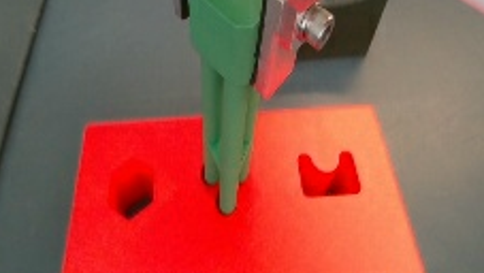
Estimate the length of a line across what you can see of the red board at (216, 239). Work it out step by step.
Actual size ≈ 22.6 cm
Edge pixels: (69, 239), (412, 239)
Size in the image = 412 - 69 = 343 px
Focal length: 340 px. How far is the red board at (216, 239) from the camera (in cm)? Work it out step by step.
Depth = focal length × actual size / size in the image = 340 × 22.6 / 343 = 22.4 cm
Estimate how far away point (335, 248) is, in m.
0.21
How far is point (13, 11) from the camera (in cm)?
36.1
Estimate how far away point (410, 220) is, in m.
0.27
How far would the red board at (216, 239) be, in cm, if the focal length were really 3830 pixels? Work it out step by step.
Depth = focal length × actual size / size in the image = 3830 × 22.6 / 343 = 252.4 cm
